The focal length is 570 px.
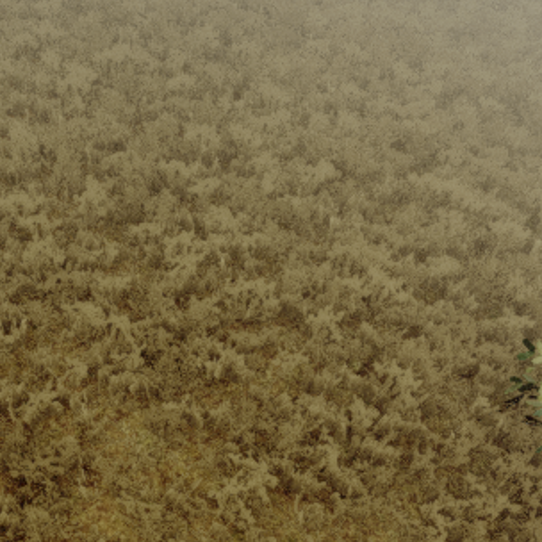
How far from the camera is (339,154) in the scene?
34.8 ft

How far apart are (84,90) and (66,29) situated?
288 cm

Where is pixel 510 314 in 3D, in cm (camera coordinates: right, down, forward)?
(319, 66, 850)

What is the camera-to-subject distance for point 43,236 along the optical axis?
7678 mm

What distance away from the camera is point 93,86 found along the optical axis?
1073cm

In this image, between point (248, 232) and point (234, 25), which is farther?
point (234, 25)

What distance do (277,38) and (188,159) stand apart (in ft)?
17.3

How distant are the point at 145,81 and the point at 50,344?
6.45 meters

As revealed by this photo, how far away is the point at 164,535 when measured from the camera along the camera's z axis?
5315 millimetres

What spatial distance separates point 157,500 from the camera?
5.66m

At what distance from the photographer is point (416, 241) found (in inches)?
380

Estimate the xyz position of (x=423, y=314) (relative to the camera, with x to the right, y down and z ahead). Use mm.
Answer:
(1996, 646, 8221)

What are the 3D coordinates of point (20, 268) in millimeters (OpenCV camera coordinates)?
(-3329, -38, 7175)

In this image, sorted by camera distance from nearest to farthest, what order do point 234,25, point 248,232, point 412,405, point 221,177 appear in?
point 412,405 → point 248,232 → point 221,177 → point 234,25

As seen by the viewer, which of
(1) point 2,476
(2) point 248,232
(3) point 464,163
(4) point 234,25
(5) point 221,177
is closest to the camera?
(1) point 2,476

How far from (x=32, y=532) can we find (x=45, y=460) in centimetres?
66

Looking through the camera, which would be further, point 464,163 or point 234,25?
point 234,25

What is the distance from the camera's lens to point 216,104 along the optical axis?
419 inches

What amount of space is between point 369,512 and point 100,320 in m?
3.64

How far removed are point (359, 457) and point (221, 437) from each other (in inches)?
62.7

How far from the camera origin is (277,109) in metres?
11.5

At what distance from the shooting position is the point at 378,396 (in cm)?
733

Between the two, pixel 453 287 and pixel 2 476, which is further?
pixel 453 287
